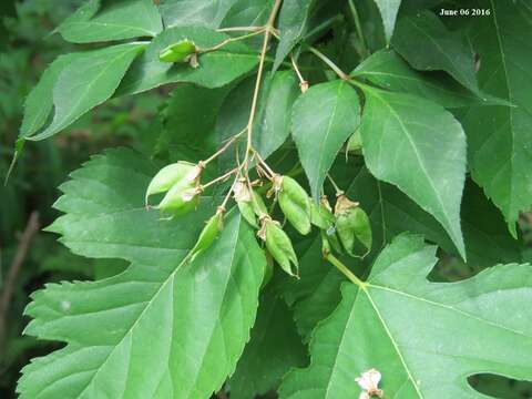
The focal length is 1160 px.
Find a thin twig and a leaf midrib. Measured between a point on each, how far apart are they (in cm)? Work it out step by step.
Thin twig: at (231, 41), depth ≈ 37.1 cm
Leaf midrib: at (421, 163), depth ≈ 32.8 cm
Gap across the image ≈ 6.8 cm
Depth gap = 37.1 - 32.8 = 4.3 cm
Total distance = sqrt(gap across the image^2 + depth gap^2) = sqrt(6.8^2 + 4.3^2) = 8.0 cm
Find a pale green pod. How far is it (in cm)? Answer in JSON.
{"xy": [295, 204], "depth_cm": 35.0}
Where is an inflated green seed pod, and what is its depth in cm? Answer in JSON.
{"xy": [353, 227], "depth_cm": 36.2}
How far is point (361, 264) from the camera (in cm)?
39.4
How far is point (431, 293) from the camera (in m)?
0.368
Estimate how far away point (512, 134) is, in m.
0.376
